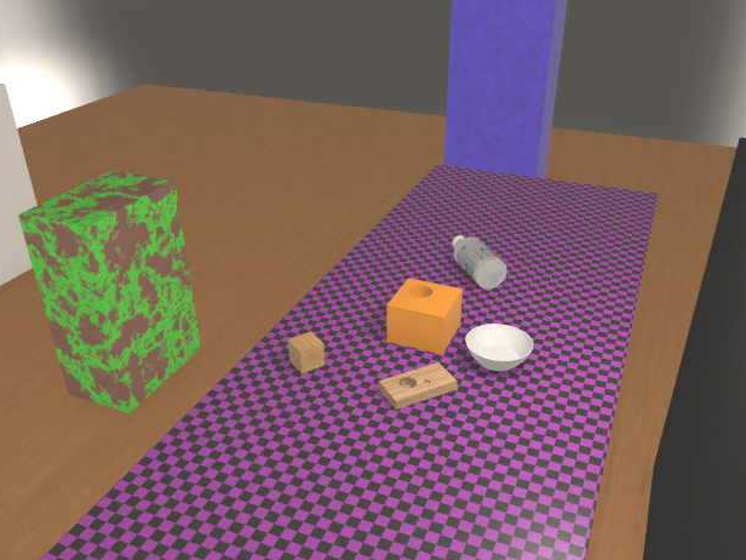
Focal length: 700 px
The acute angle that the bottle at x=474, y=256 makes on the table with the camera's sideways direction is 71°.
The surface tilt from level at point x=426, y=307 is 2°.
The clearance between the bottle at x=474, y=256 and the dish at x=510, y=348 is 181 mm.
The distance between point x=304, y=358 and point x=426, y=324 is 222 mm.
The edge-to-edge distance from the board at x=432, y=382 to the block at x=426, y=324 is 48 mm.
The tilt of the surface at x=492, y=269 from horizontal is 90°.
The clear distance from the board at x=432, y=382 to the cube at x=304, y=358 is 116 mm.
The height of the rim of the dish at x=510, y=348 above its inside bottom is 33 mm.
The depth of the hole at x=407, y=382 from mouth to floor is 14 mm.
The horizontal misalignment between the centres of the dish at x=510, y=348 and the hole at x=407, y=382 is 185 mm.
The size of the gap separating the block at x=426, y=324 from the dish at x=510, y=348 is 36 mm.
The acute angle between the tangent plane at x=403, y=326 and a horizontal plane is 90°.
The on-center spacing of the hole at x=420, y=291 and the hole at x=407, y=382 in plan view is 196 mm.
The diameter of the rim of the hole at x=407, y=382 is 30 mm.
